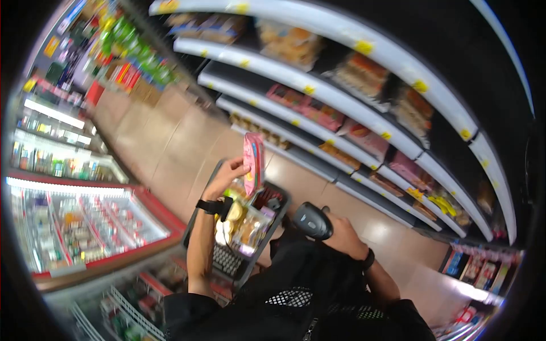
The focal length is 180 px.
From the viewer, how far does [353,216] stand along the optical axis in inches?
52.86

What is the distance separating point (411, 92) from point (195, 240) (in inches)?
26.37

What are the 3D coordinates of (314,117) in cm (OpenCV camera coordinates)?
(14.1, -16.4, 58.6)

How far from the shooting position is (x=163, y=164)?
60.77 inches

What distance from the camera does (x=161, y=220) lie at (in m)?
1.241

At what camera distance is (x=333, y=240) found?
0.338m

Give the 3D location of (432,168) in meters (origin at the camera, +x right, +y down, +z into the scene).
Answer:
(0.454, 0.012, 0.347)

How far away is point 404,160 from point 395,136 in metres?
0.217

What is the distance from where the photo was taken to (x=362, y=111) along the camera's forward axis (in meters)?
0.384

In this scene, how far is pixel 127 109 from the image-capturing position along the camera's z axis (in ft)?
5.238

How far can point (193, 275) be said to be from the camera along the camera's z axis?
322 millimetres

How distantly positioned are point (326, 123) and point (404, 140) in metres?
0.274

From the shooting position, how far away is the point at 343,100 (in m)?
0.390

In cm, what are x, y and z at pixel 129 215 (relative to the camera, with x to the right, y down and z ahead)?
(-128.6, 45.1, 110.3)

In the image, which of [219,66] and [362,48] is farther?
[219,66]

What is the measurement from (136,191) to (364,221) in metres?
2.134

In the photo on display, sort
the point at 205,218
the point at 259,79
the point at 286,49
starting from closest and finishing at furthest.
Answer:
the point at 286,49
the point at 205,218
the point at 259,79

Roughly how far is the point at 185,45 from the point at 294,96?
452 millimetres

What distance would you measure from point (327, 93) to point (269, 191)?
671 mm

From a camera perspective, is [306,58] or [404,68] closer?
[404,68]

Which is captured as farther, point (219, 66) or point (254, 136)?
point (219, 66)

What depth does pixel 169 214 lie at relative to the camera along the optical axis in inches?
55.04

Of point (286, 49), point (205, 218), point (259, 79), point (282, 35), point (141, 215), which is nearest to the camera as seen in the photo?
point (282, 35)
